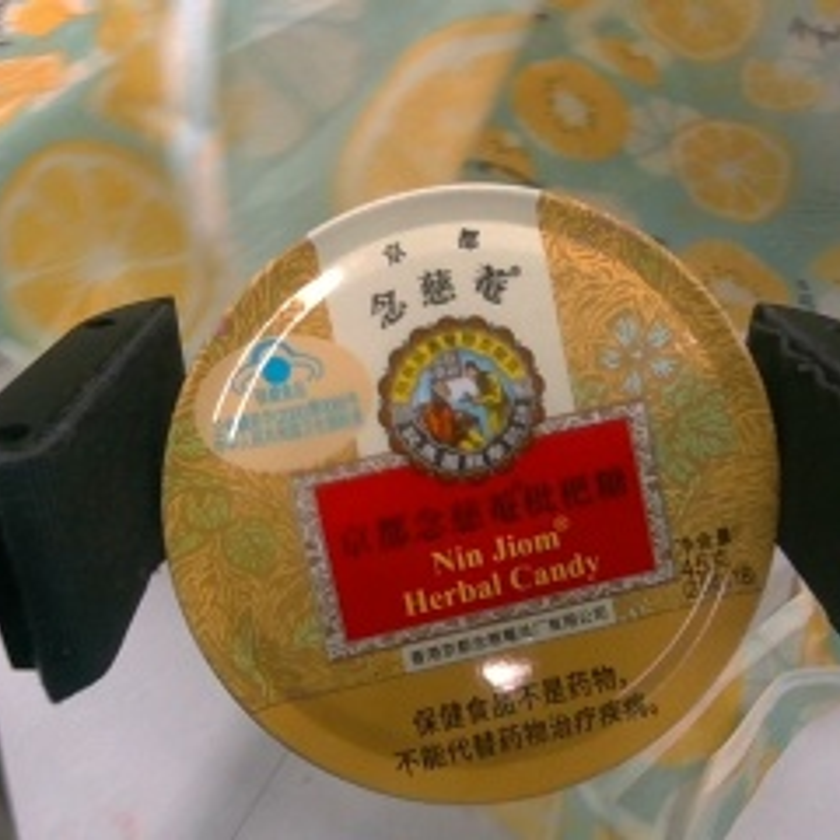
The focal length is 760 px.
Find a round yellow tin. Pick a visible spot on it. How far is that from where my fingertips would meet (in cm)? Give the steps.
Where the fingertips would meet: pixel (442, 387), depth ≈ 10.8 cm
Round yellow tin: pixel (467, 470), depth ≈ 7.7 cm
Ahead = object depth - fingertip depth = 7.7 - 10.8 = -3.1 cm
Right of the fingertips ≈ 0.1 cm
Down from the fingertips ≈ 1.0 cm
Straight-line distance = sqrt(ahead^2 + right^2 + down^2) = sqrt((-3.1)^2 + 0.1^2 + 1.0^2) = 3.3 cm
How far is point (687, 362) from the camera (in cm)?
8.0
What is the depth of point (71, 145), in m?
0.164
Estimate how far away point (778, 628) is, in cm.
22.6
